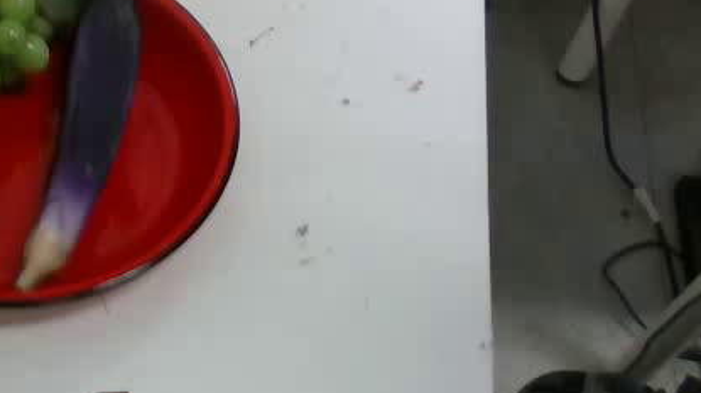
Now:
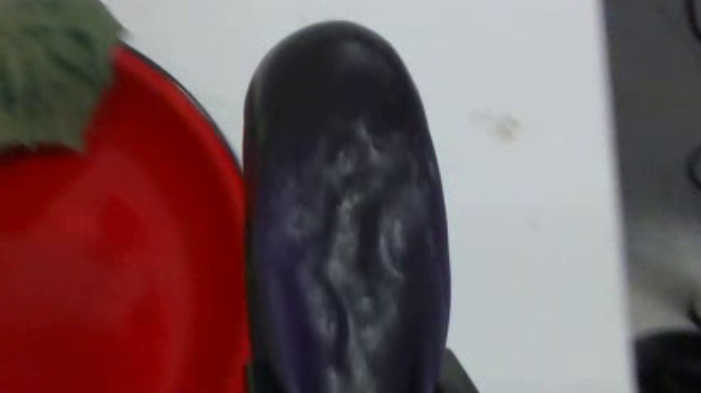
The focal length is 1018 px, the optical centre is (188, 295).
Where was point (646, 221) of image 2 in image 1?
[563, 305]
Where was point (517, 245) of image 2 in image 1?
[417, 151]
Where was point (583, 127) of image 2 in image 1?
[468, 87]
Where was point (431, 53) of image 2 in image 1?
[368, 31]
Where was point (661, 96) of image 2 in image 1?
[582, 211]
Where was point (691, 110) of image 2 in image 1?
[607, 224]
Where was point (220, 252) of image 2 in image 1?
[212, 120]
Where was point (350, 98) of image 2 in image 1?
out of view
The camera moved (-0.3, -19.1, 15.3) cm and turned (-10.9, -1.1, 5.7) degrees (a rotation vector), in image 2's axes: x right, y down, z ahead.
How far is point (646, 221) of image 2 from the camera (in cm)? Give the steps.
In image 1: (563, 305)
Lens distortion: small
With the camera's turn undone = (563, 305) rotated by (10.9, 1.1, -5.7) degrees = (582, 69)
Parallax in y = 69 - 221 = -152 px
Pixels from centre = 69 - 295 = -226 px
Depth = (focal length * move down - pixels from centre * move ahead) / parallax = (1018 * (-19.1) - (-226) * 15.3) / (-152) = (-19443.8 - (-3457.8)) / (-152) = -15986 / (-152) = 105.2 cm
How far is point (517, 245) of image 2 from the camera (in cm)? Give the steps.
In image 1: (417, 151)
Lens distortion: small
With the camera's turn undone = (417, 151) rotated by (10.9, 1.1, -5.7) degrees = (423, -80)
Parallax in y = -80 - 245 = -325 px
Pixels from centre = -80 - 295 = -375 px
Depth = (focal length * move down - pixels from centre * move ahead) / parallax = (1018 * (-19.1) - (-375) * 15.3) / (-325) = (-19443.8 - (-5737.5)) / (-325) = -13706.3 / (-325) = 42.2 cm
